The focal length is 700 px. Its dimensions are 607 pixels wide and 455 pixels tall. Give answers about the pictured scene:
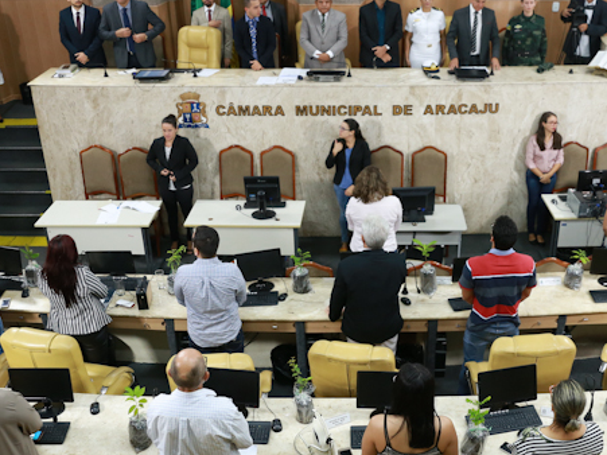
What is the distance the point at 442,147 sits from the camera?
8113 mm

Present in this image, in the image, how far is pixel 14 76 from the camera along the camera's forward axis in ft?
36.2

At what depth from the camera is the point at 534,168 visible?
25.4ft

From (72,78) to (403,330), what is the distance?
506 centimetres

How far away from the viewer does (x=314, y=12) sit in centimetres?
869

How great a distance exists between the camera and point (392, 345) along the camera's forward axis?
17.4ft

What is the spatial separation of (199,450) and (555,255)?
5152 millimetres

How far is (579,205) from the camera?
284 inches

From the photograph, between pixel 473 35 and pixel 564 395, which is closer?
pixel 564 395

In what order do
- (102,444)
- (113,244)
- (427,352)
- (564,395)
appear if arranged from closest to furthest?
(564,395) → (102,444) → (427,352) → (113,244)

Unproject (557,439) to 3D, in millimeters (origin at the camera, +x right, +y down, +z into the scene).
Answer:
(1292, 1079, 3429)

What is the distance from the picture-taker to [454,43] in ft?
28.0

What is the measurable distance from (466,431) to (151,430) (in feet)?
6.23

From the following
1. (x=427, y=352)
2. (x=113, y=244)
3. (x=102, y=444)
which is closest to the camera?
(x=102, y=444)

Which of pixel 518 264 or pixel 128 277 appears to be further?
pixel 128 277

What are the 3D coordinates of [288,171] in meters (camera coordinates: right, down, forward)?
(-0.16, -0.65, 8.28)

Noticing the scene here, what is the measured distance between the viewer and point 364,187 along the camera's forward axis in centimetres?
612

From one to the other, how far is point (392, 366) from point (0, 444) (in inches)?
90.6

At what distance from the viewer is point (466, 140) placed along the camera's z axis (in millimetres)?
8056

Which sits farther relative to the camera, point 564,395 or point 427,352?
point 427,352

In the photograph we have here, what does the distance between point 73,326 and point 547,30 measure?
8684 millimetres

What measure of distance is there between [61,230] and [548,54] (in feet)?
25.3

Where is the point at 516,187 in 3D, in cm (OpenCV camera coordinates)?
(257, -48, 825)
